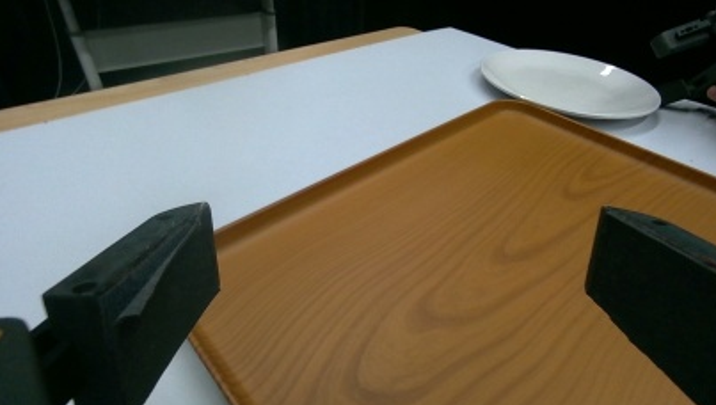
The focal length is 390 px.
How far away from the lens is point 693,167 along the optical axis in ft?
1.125

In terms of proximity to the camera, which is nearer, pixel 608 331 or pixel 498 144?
pixel 608 331

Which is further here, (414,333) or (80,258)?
(80,258)

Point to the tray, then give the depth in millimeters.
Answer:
[482,253], 246 millimeters

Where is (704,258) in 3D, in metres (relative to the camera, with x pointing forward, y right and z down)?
(0.064, 0.059, 0.009)

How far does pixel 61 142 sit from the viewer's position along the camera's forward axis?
0.321 meters

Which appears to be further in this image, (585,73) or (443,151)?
(585,73)

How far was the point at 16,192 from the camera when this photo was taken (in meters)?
0.267

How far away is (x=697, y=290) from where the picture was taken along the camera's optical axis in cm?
6.4

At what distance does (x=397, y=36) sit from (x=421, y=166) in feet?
1.350

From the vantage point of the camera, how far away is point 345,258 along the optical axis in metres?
0.237

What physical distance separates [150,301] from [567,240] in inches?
10.36

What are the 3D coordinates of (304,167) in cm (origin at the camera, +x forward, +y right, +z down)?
(31.3, -4.3, -2.8)

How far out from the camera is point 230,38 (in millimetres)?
1574

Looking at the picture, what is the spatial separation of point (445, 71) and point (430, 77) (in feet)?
0.100

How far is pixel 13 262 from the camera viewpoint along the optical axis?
22.2 cm

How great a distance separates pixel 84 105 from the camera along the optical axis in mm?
412

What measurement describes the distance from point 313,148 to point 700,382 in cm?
29.9

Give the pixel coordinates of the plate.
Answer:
[569,82]
